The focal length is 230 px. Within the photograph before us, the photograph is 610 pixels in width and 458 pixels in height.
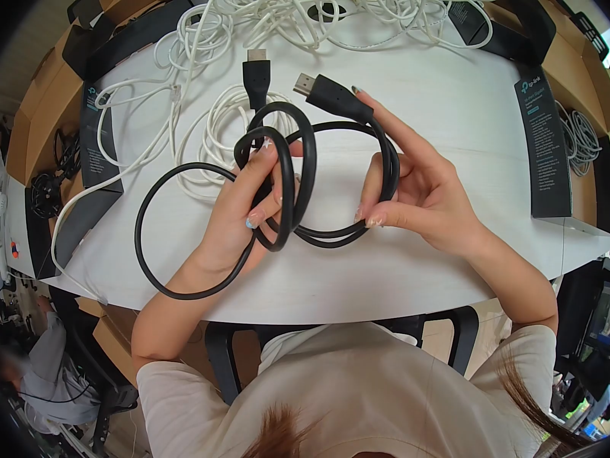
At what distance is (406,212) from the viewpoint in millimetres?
147

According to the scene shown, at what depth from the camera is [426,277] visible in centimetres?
23.5

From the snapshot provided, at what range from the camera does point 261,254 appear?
0.655 feet

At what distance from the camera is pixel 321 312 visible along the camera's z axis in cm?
24.7

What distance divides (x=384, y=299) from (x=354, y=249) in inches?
2.70

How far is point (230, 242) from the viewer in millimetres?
169

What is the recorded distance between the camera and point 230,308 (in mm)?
255

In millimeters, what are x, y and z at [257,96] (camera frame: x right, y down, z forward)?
(-35, -95, 148)

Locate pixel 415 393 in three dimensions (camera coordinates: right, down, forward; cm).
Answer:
(10.5, 16.1, 16.7)

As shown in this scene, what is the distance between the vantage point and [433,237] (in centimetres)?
15.3

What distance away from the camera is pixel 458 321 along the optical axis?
38.5 cm

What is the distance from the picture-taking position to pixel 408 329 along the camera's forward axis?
16.44 inches

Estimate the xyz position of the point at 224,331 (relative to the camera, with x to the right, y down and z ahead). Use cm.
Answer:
(-16.1, 20.2, 41.1)
